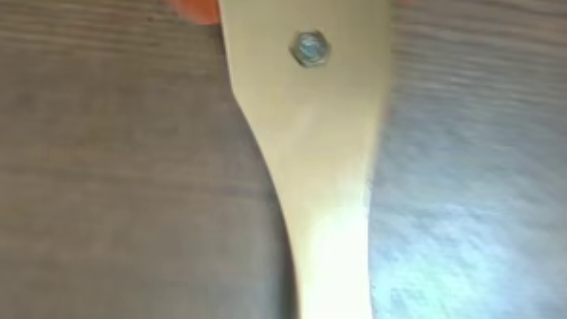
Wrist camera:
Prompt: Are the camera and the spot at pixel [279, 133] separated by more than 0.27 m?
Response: Nope

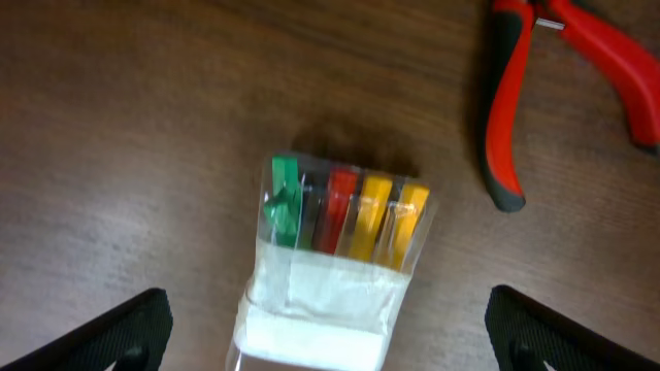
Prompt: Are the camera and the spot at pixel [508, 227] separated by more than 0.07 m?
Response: Yep

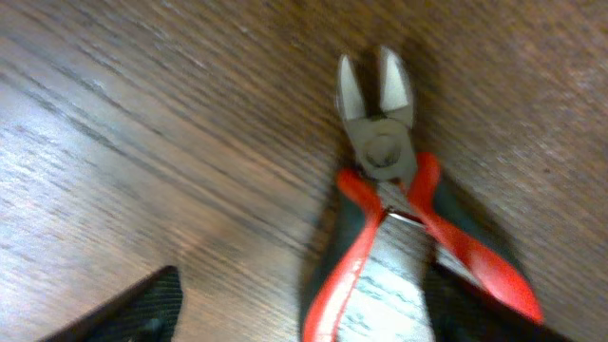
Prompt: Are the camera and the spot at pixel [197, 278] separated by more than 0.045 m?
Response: Yep

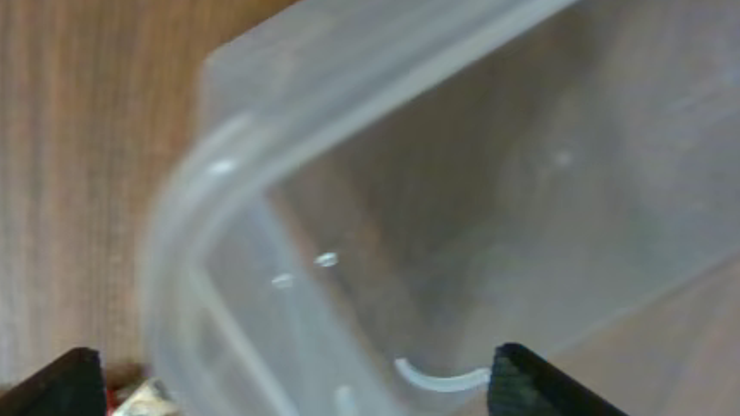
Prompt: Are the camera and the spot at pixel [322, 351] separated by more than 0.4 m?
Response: Nope

